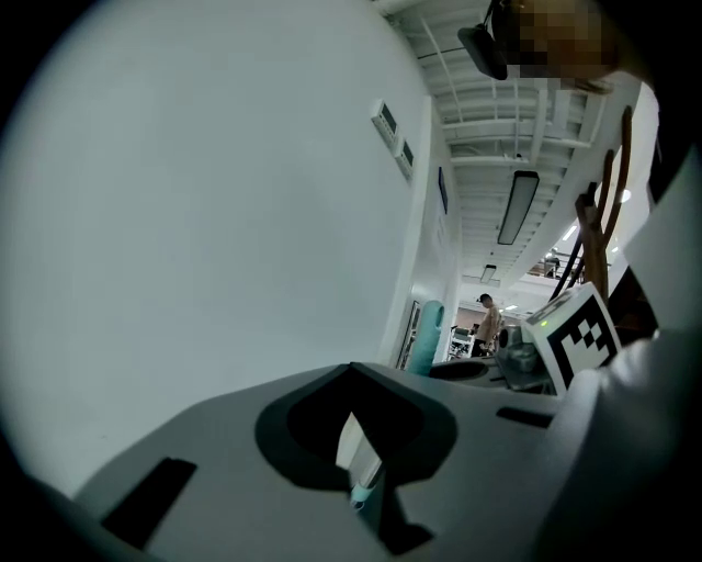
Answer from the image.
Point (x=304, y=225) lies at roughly 19 cm from the camera.
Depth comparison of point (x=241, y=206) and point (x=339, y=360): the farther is point (x=339, y=360).
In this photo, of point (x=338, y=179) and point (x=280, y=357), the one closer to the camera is point (x=280, y=357).
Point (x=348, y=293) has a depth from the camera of 28 cm.
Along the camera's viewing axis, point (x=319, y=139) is 18 cm out.
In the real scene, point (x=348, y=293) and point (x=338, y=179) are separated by 18 cm, point to point.
